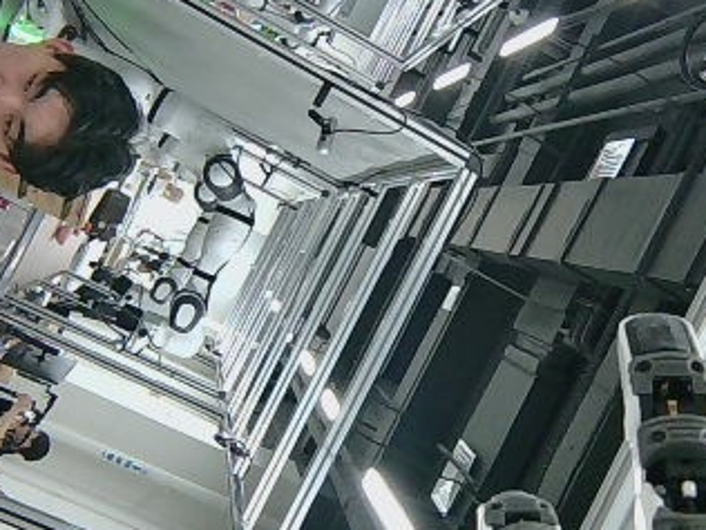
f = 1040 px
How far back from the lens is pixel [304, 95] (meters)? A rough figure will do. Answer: 2.65
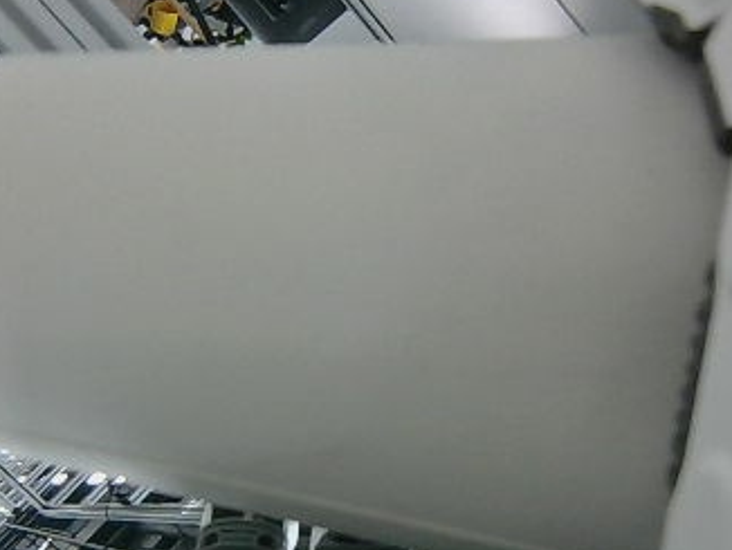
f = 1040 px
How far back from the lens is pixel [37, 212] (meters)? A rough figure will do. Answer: 0.13
